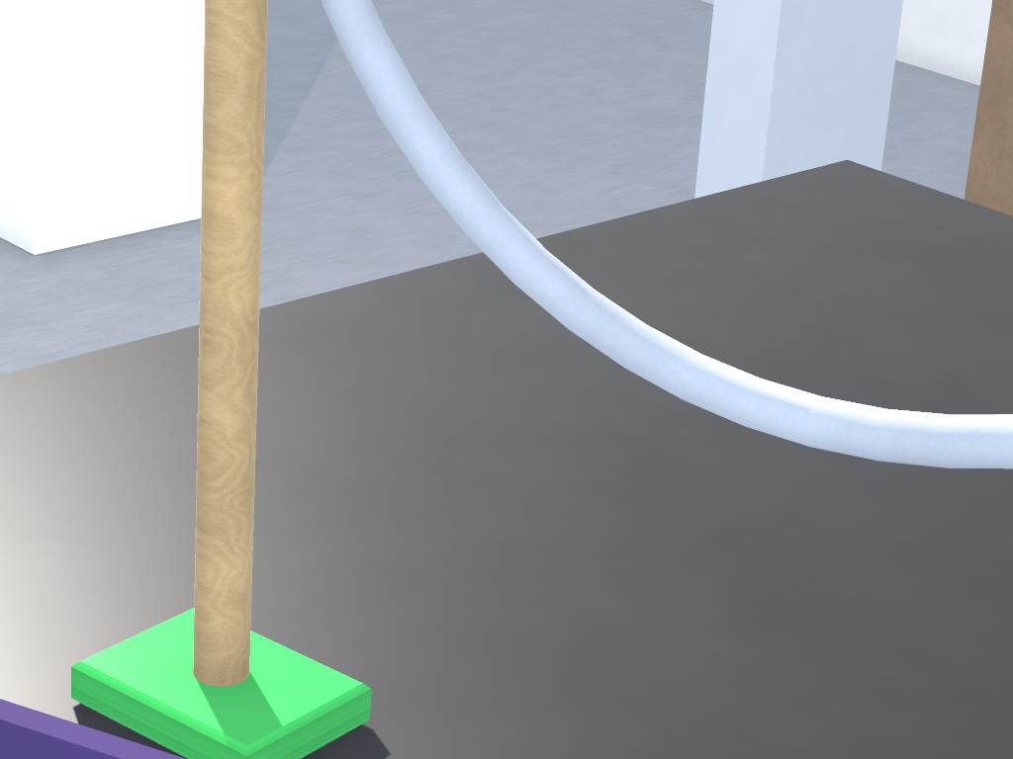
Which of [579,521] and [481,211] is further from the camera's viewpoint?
[579,521]

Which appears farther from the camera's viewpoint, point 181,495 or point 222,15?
point 181,495

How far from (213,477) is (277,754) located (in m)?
0.085

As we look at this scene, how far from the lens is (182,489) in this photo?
919 mm

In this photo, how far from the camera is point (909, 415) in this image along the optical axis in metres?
0.581

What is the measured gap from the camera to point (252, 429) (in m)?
0.730

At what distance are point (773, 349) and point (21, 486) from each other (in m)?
0.349

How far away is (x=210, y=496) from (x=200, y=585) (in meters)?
0.031

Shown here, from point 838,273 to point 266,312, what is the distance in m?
0.283

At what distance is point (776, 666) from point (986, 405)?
0.862 feet

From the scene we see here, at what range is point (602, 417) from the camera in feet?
3.302

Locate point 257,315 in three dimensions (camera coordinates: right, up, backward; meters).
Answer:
(-0.072, 0.019, -0.718)

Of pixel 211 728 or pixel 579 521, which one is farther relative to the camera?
pixel 579 521

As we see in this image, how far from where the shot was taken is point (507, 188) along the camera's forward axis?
340.9 cm

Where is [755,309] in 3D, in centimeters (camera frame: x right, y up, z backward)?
(11.4, 3.2, -113.3)

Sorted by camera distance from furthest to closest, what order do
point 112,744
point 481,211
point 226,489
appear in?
point 226,489
point 481,211
point 112,744

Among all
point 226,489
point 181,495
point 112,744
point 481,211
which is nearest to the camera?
point 112,744

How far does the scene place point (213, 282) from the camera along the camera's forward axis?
70.8cm

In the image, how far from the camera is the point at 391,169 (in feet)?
11.329

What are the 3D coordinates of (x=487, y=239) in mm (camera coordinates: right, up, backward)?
(-5, 36, -642)

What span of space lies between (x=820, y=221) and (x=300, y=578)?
1.584ft

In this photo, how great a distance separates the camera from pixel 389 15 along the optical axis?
424.1 centimetres

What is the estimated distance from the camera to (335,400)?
3.296 ft
